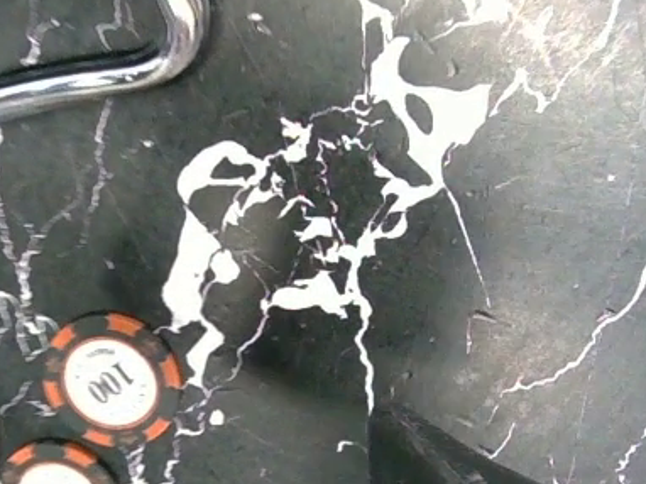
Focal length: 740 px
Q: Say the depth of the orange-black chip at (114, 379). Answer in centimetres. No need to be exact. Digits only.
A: 20
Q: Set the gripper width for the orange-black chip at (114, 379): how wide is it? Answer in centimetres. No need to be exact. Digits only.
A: 4
